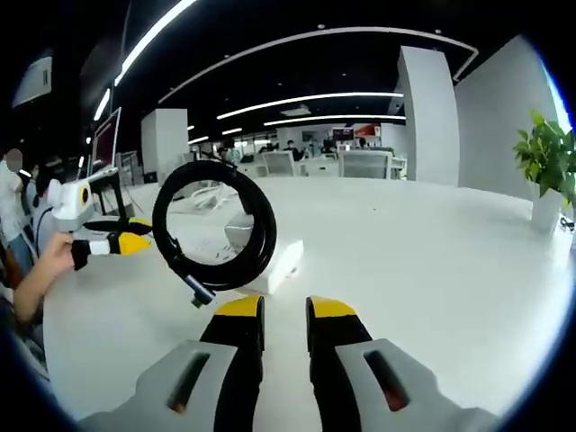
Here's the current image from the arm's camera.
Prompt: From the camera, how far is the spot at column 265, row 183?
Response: 901 millimetres.

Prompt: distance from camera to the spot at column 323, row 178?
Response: 929 millimetres.

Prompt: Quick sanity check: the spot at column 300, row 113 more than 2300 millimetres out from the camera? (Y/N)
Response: Y.

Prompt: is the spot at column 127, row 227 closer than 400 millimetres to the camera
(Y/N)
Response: Y.

